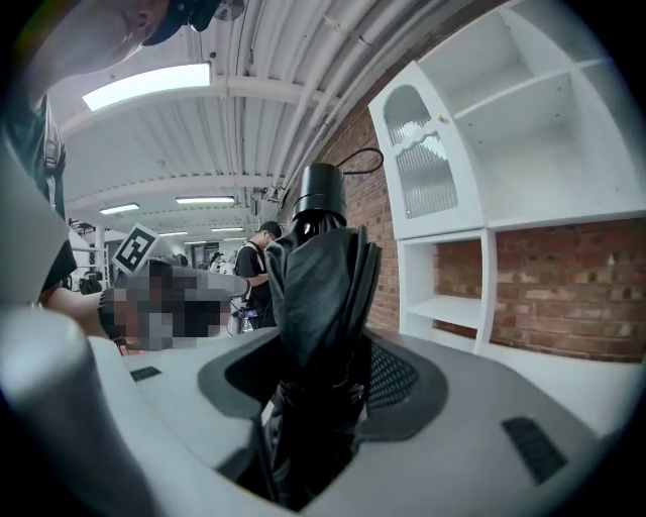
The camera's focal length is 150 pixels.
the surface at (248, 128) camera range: 149.7 centimeters
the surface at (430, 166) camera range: 36.2 centimeters
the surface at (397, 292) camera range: 87.4 centimeters
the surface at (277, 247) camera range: 9.7 centimeters
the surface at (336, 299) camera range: 7.2 centimeters
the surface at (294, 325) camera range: 7.8 centimeters
